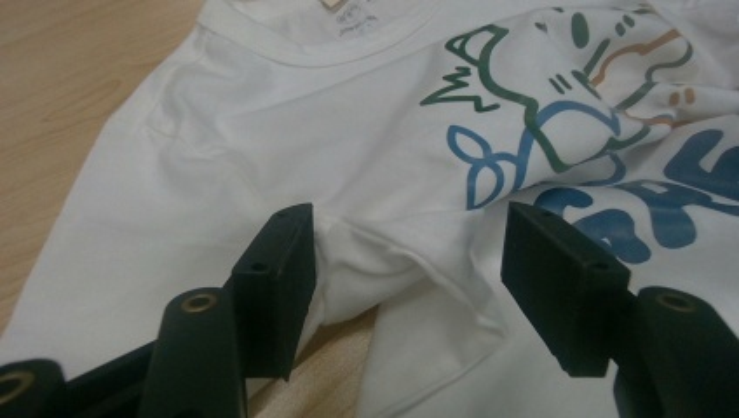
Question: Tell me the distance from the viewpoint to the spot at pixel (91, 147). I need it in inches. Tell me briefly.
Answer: From where the picture was taken, the spot at pixel (91, 147) is about 6.3 in away.

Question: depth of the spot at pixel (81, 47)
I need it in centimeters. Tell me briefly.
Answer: The camera is separated from the spot at pixel (81, 47) by 19.1 cm.

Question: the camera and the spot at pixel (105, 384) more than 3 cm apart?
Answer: Yes

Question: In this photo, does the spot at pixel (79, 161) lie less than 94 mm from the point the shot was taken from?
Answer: No

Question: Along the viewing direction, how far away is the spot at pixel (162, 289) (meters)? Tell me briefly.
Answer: The range from the camera to the spot at pixel (162, 289) is 0.129 m.

